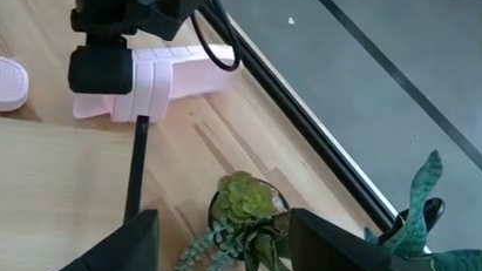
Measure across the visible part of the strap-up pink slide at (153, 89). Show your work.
Actual span ≈ 9.7 cm
Opposite edges: (150, 49), (156, 120)
Span in the image = √((156 − 150)² + (120 − 49)²) = 71 px
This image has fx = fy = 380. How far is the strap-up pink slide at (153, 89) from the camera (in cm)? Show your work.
Distance from the camera = focal length × actual span / span in the image = 380 × 9.7 / 71 = 51.9 cm
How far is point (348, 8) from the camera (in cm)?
210.3
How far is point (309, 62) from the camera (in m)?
1.874
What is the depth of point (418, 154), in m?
1.740
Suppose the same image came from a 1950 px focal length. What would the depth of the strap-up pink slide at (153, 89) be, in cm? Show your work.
Distance from the camera = focal length × actual span / span in the image = 1950 × 9.7 / 71 = 266.4 cm
